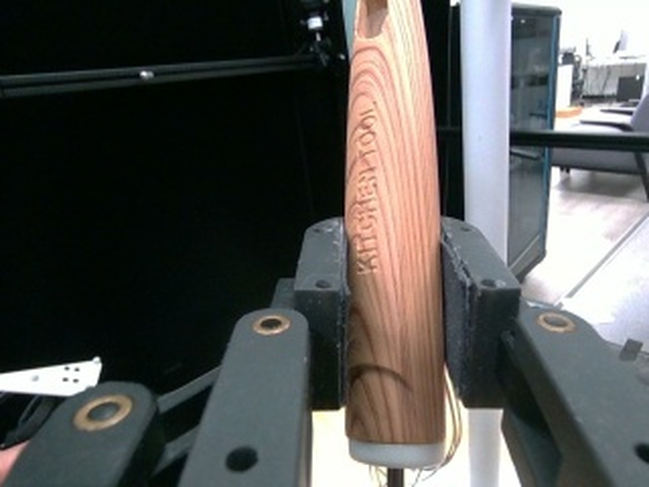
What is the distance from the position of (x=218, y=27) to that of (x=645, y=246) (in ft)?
7.343

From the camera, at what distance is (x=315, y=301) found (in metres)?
0.076

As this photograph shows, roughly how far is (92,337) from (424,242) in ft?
3.930

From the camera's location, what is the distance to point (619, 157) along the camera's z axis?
2.761m

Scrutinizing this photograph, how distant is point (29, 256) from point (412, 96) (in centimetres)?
111.2

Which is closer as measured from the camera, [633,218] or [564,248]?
[564,248]

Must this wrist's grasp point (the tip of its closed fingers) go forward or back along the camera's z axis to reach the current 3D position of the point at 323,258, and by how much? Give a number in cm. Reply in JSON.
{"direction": "back", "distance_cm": 2.5}

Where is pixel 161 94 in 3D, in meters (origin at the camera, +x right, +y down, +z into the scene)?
(-0.388, -0.358, 1.092)

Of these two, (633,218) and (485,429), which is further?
(633,218)

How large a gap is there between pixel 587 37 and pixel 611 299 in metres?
3.420

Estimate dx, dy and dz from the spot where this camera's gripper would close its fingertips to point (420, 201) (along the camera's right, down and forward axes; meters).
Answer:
(0.002, -0.015, -0.017)

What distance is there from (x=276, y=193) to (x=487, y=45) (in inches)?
48.45

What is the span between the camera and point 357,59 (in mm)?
110

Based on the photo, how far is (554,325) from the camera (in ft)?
0.225

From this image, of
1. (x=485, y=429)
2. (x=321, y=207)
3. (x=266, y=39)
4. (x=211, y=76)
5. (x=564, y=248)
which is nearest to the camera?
(x=485, y=429)

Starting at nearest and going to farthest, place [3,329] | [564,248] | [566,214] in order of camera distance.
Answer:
[3,329]
[564,248]
[566,214]

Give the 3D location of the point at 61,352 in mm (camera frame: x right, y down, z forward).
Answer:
(-608, 253, 1080)

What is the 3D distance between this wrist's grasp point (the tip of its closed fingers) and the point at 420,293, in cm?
2.1

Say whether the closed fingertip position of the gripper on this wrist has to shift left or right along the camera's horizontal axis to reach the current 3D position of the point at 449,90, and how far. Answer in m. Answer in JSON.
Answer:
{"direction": "right", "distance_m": 0.358}

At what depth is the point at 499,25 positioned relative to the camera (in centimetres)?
16.2

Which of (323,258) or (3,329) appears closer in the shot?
(323,258)

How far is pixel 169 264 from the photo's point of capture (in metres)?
1.203

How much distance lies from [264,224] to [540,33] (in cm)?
126.3

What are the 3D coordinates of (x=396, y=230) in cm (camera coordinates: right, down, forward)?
(1.5, -0.3, 9.2)

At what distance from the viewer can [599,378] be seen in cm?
5.7

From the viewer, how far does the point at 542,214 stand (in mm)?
2015

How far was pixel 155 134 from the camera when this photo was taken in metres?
1.107
